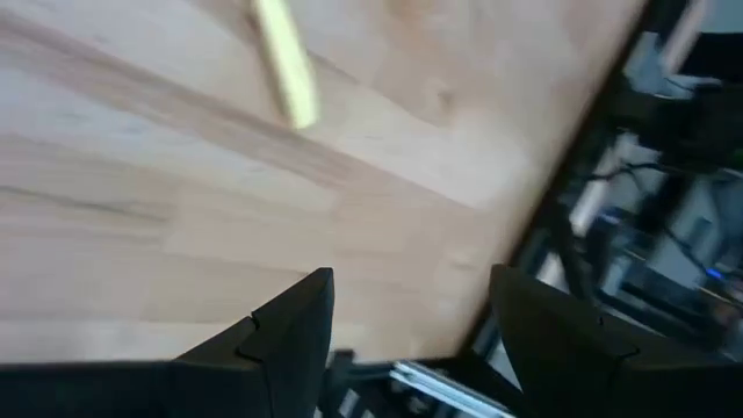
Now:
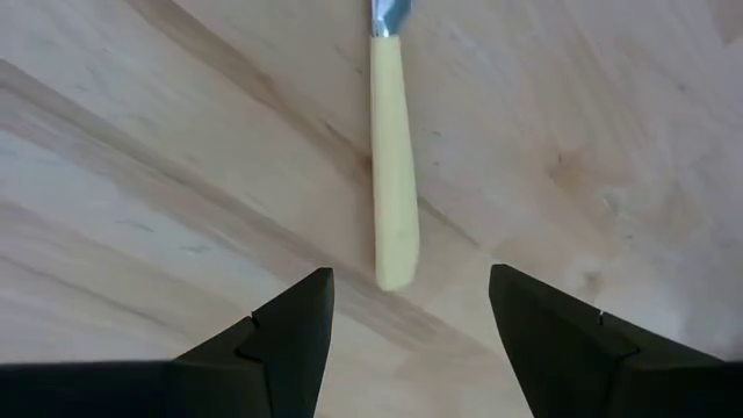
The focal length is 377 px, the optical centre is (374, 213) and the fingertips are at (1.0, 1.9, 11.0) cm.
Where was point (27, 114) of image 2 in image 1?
out of view
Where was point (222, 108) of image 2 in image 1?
out of view
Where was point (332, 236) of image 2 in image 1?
[240, 90]
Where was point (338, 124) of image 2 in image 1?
out of view
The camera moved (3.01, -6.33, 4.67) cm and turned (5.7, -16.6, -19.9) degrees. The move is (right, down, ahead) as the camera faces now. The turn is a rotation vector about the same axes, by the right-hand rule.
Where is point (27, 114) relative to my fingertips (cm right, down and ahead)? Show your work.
Match in image 1: out of view, so can't triangulate
Depth by eye ≈ 12.1 cm
Right of the camera ≈ -11.3 cm
Down from the camera ≈ -3.2 cm
From the fingertips = (right, down, depth) − fingertips = (-11.3, -3.2, 12.1) − (1.0, 1.9, 11.0) = (-12.3, -5.1, 1.1) cm
If I closed now, would that point be between the fingertips? no
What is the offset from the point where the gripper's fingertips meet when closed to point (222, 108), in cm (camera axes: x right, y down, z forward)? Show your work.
Match in image 1: out of view, so can't triangulate
Depth by eye ≈ 13.3 cm
Right of the camera = (x − centre x) × depth ÷ focal length = (222 − 374) × 13.3 ÷ 377 = -5.4 cm
Down from the camera = (y − centre y) × depth ÷ focal length = (108 − 213) × 13.3 ÷ 377 = -3.7 cm
From the fingertips = (right, down, depth) − fingertips = (-5.4, -3.7, 13.3) − (1.0, 1.9, 11.0) = (-6.4, -5.6, 2.3) cm
If I closed now, would that point be between the fingertips? no
